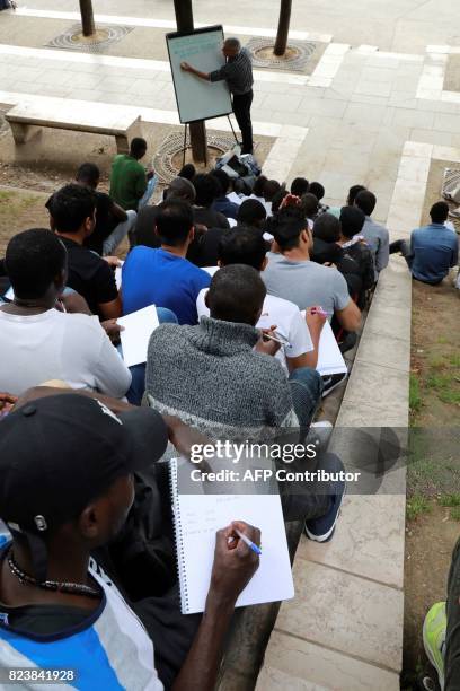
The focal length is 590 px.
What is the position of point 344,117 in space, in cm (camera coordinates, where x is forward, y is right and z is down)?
(1080, 211, -419)

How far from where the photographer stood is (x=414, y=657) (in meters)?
2.94

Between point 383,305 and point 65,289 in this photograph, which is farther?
point 383,305

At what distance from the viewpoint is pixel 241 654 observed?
257 cm

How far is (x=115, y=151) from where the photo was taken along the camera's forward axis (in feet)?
31.9

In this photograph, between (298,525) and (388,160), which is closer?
(298,525)

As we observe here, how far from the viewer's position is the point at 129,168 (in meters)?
7.05

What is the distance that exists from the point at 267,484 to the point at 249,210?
3444mm

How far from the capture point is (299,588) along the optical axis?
9.36 feet

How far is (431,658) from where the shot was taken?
8.84ft

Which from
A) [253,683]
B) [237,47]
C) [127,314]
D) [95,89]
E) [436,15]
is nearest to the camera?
[253,683]

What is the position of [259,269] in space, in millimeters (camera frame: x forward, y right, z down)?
(3762, 192, -489)

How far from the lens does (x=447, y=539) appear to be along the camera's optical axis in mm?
3639

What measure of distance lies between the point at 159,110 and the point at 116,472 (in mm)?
10599

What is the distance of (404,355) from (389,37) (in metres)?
11.6

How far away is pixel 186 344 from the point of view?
242 centimetres

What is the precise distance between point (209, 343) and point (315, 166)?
7865 millimetres

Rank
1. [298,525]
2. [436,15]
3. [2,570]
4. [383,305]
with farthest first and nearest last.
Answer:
[436,15] → [383,305] → [298,525] → [2,570]

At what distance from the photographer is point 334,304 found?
4.12m

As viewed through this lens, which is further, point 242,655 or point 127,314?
point 127,314

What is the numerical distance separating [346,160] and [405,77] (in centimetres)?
392

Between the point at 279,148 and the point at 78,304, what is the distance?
24.5ft

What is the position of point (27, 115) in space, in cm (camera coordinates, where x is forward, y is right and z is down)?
(927, -320, -363)
